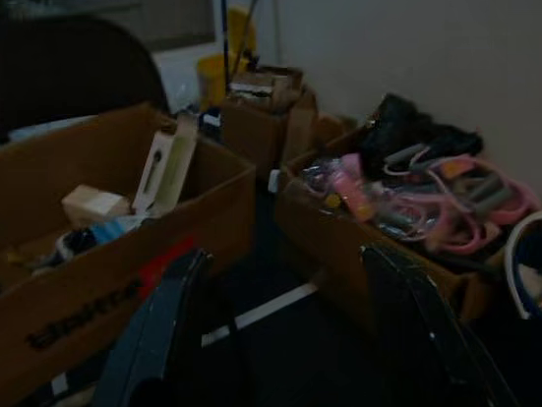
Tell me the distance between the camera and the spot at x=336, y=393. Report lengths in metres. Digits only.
0.880
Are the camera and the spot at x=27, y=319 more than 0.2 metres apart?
Yes.
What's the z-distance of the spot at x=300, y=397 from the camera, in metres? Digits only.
0.875
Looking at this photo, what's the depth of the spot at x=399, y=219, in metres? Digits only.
0.861
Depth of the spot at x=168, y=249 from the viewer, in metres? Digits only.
0.536
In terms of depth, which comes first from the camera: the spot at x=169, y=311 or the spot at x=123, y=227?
spot at x=169, y=311
